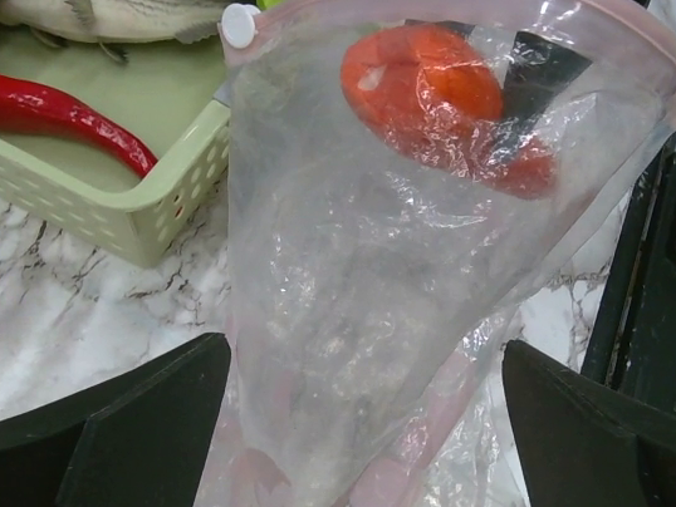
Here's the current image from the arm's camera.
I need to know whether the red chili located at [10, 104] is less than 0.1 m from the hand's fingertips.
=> no
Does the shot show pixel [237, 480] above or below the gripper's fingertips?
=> below
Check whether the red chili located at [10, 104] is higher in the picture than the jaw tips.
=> yes
